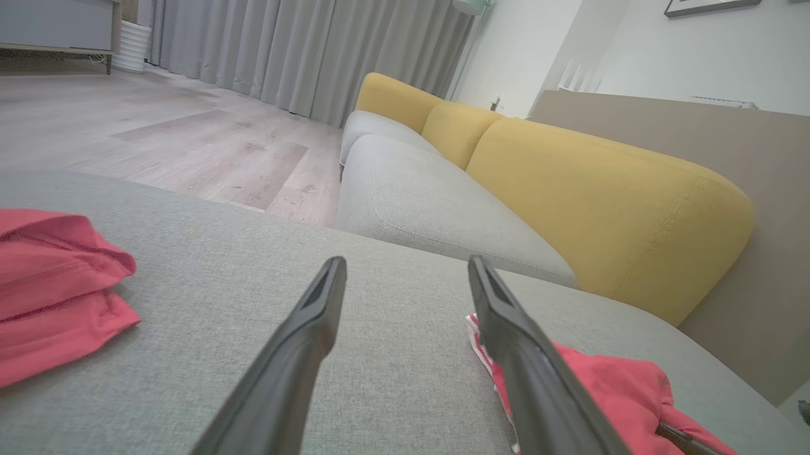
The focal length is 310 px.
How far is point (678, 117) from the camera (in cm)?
96.3
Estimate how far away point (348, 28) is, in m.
3.02
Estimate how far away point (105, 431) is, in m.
0.13
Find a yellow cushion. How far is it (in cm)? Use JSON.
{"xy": [642, 217], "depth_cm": 69.1}
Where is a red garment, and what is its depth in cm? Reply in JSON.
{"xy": [63, 313], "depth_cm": 15.5}
